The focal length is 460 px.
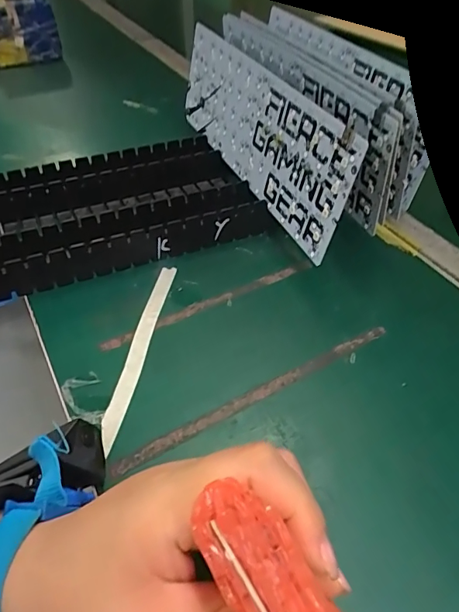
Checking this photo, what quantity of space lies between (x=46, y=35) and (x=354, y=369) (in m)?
0.59

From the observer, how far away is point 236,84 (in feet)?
1.30

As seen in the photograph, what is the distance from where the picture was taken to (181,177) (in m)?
0.44

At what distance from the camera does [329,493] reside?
249mm

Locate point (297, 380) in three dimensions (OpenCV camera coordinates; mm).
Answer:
(44, 48, 299)

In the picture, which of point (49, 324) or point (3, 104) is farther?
point (3, 104)

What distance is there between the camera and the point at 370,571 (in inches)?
8.83

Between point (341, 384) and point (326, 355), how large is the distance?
0.02m

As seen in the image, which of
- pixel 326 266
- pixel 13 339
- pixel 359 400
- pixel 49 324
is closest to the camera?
pixel 359 400

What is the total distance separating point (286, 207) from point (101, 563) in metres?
0.28

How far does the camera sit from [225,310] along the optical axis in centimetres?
34.2

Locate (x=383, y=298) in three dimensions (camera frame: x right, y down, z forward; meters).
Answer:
(0.118, -0.006, 0.356)

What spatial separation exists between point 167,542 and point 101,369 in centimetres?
16.6

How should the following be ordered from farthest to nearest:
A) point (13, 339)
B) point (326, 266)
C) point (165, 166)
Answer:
point (13, 339) > point (165, 166) > point (326, 266)

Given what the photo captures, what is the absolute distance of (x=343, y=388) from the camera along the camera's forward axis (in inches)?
11.59

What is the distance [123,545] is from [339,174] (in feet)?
0.81

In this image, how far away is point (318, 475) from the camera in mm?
256

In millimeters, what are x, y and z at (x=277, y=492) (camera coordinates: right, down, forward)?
(16, 60, 150)

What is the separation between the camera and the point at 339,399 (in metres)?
0.29

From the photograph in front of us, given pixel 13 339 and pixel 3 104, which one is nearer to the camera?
pixel 3 104

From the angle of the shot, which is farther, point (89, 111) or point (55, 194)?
point (89, 111)

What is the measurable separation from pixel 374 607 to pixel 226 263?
0.25 m

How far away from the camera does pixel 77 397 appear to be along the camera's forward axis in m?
0.29
